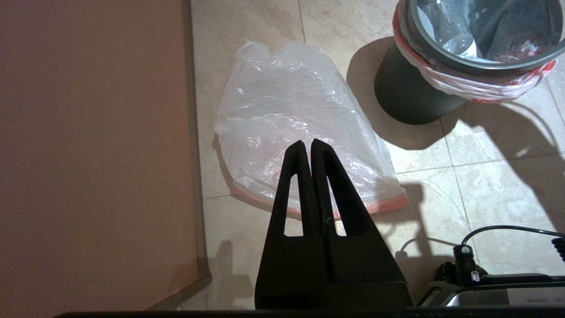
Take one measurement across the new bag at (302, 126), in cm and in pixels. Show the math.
True size ≈ 31.6 cm
Edge pixels: (214, 124), (371, 128)
Size in pixels = √((371 - 214)² + (128 - 124)²) = 157 px
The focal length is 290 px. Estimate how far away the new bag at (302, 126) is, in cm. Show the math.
Distance from the camera = focal length × true size / size in pixels = 290 × 31.6 / 157 = 58.4 cm
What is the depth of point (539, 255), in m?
0.644
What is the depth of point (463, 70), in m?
0.451
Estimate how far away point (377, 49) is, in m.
0.779
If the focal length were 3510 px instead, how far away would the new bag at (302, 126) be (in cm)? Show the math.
Distance from the camera = focal length × true size / size in pixels = 3510 × 31.6 / 157 = 706.5 cm
